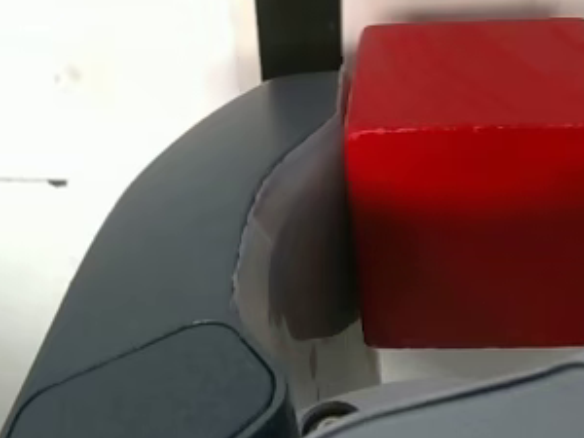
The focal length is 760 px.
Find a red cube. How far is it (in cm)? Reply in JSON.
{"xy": [495, 131], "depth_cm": 10.4}
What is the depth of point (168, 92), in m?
0.17
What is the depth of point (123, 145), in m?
0.18
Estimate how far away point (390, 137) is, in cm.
10.6
